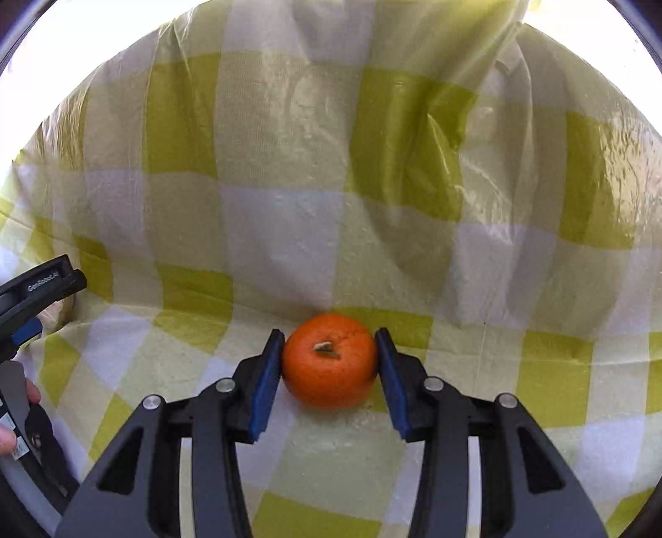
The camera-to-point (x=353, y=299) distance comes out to 112 millimeters.
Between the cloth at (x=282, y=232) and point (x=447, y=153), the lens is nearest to point (x=447, y=153).
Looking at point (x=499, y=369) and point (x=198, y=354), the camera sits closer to point (x=499, y=369).
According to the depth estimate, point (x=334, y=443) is 101 millimeters from the camera.
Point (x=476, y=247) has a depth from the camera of 92 millimeters.
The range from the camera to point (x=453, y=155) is 78 millimeters.
